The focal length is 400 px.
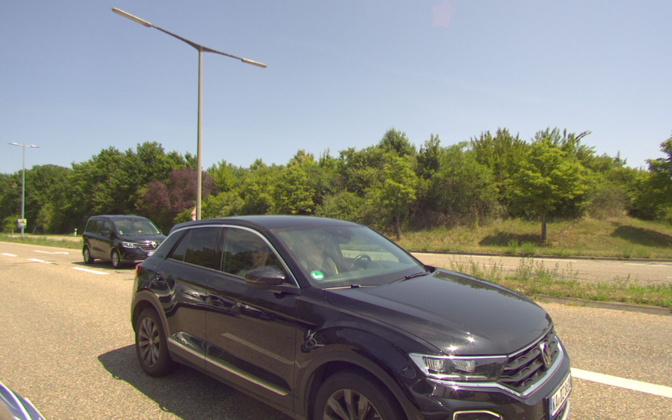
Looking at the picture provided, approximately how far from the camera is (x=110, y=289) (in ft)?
30.0

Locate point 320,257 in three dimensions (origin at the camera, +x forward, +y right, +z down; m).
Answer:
(3.92, -0.15, 0.46)

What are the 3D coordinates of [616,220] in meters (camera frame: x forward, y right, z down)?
(28.91, 20.56, 0.76)

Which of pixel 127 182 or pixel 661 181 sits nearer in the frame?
pixel 661 181

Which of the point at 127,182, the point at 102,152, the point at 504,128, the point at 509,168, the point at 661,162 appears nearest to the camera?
the point at 661,162

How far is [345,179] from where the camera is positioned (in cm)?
3677

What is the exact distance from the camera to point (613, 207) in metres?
30.2

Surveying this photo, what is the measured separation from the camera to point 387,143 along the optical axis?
132 feet

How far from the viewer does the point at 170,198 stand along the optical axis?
4832cm

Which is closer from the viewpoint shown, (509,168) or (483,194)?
(483,194)

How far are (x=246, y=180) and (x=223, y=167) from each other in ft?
11.9

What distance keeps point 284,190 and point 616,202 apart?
82.2 feet

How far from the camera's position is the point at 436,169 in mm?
31490

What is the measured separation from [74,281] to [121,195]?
50678mm

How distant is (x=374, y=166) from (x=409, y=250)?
3240 centimetres

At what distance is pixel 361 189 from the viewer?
33.8 metres

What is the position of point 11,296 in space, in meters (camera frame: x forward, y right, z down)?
(8.32, -6.73, 1.75)

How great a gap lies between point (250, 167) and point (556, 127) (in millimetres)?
40208

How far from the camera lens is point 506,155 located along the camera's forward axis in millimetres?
31351

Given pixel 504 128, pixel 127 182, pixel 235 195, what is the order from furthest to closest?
pixel 127 182 > pixel 235 195 > pixel 504 128

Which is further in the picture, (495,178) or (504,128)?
(504,128)

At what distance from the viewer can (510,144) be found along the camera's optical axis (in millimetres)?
31782

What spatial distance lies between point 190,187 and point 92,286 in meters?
39.7
